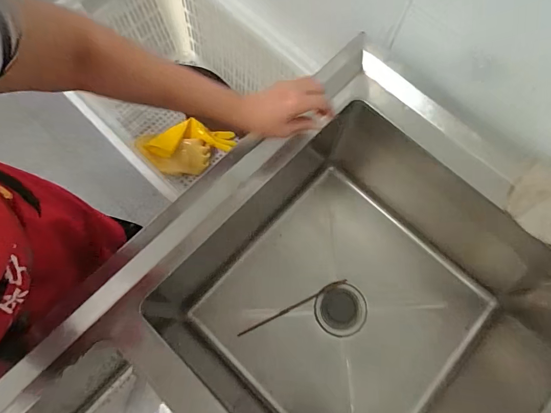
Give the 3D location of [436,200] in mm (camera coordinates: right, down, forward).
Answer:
(319, -13, 703)

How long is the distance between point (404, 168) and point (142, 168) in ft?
1.76

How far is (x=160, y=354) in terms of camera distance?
1.632 ft

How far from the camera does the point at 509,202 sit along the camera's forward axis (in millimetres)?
564

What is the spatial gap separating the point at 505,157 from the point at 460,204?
4.72 inches

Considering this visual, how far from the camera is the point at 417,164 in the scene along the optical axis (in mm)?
661

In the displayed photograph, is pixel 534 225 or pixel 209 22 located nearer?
pixel 534 225

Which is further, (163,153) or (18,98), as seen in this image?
(18,98)

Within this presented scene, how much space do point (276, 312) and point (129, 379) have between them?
33.7 centimetres

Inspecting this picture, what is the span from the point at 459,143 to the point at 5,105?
164.9 cm

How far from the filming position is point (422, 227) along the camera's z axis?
80.4 cm

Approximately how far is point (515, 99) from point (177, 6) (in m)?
0.97

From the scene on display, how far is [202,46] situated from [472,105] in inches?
35.17

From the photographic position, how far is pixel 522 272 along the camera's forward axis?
0.66 meters

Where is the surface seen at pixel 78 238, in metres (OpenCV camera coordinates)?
(-0.348, 0.056, 0.626)

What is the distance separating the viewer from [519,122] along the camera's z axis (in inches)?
22.23

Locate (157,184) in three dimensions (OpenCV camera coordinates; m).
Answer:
(-0.248, -0.046, 0.745)

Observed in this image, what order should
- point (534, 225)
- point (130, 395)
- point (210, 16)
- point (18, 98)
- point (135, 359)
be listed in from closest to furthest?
point (135, 359), point (534, 225), point (130, 395), point (210, 16), point (18, 98)

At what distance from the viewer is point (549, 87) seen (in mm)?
527

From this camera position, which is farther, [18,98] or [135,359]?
[18,98]

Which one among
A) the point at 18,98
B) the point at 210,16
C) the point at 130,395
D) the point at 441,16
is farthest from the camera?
the point at 18,98

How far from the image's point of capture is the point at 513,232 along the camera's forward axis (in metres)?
0.62

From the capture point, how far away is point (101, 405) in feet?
2.37
